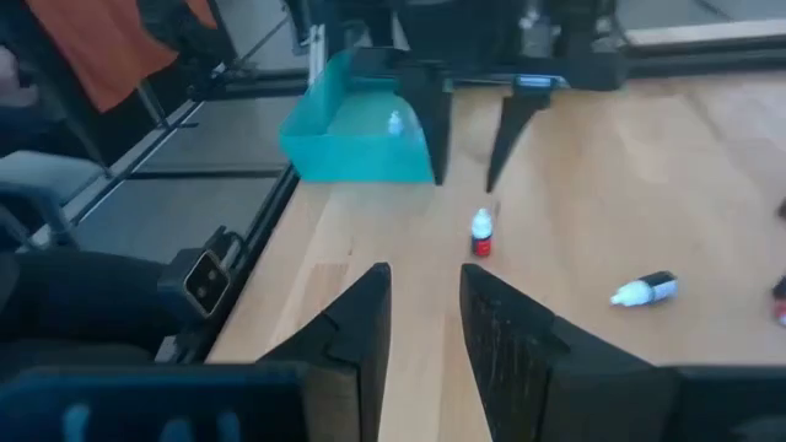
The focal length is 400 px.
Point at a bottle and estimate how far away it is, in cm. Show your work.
Location: (653, 287)
Edge pixels: (610, 301), (676, 280)
Span in the image = √((676 - 610)² + (301 - 280)²) = 69 px
Physical span ≈ 5.0 cm
Distance from the camera = focal length × physical span / span in the image = 400 × 5.0 / 69 = 29.0 cm
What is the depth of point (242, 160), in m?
2.142
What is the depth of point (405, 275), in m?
0.353
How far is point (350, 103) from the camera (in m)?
0.613
